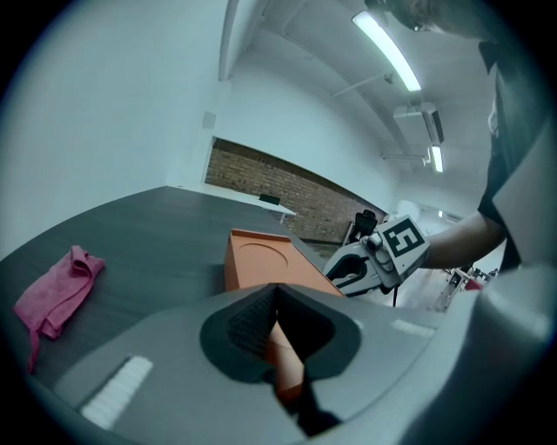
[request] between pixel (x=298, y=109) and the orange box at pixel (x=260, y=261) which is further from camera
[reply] The farther one is pixel (x=298, y=109).
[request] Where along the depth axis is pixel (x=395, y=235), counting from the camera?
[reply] Around 165 millimeters.
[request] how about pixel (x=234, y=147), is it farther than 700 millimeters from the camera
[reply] Yes.
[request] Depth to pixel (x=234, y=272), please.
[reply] 159 millimeters.
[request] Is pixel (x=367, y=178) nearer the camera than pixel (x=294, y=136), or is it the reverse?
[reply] Pixel (x=294, y=136) is closer.
